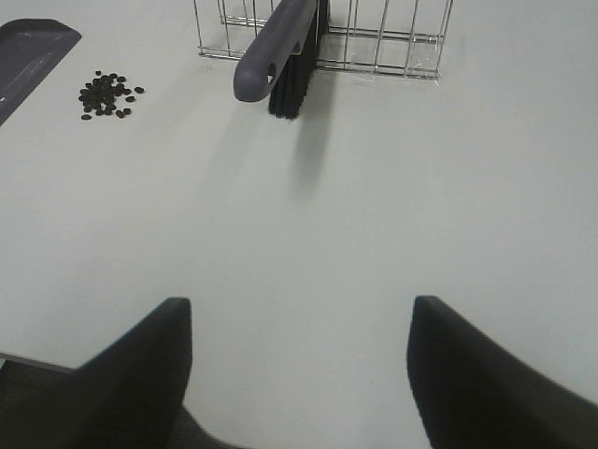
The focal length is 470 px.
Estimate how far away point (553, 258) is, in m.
0.402
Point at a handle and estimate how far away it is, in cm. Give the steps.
Pixel: (281, 37)
Edge pixels: (257, 35), (288, 57)
Size in the image = √((288 - 257)² + (57 - 35)²) = 38 px
True size ≈ 3.1 cm
Depth = focal length × true size / size in the image = 470 × 3.1 / 38 = 38.3 cm
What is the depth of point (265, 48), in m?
0.368
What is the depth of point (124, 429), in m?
0.077
